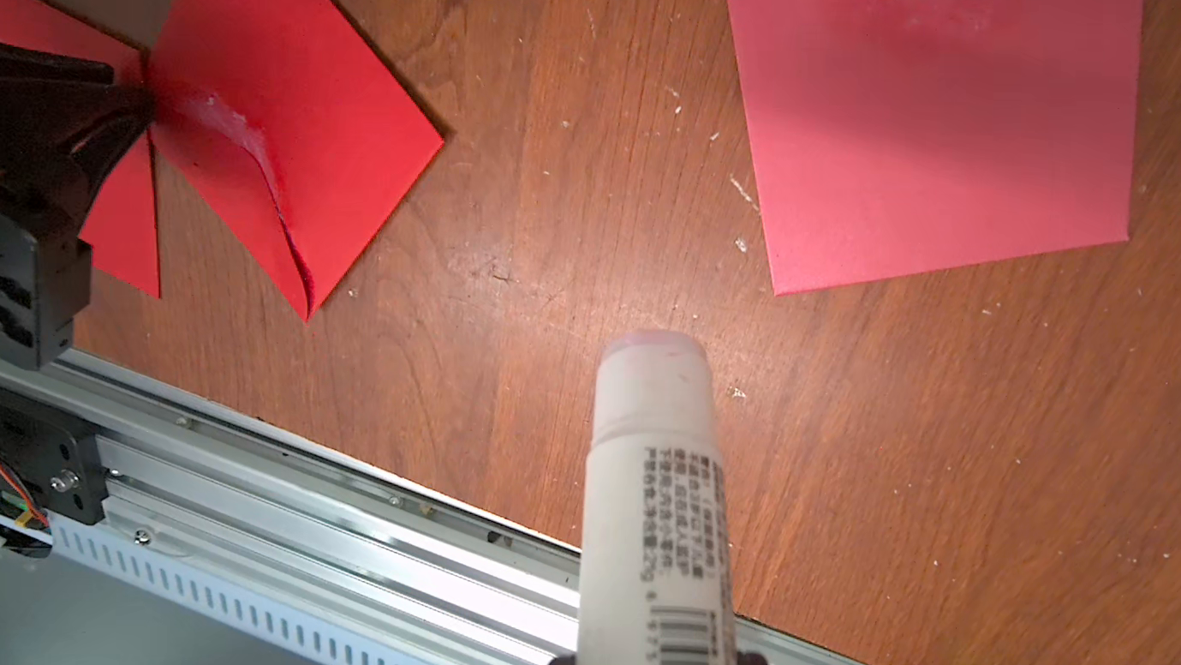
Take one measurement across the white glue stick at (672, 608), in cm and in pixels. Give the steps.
Physical size ≈ 2.1 cm
Endpoints: (580, 608), (730, 608)
Size in pixels = 730 − 580 = 150 px
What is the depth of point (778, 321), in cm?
21.1
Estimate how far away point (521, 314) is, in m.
0.233
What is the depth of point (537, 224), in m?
0.217
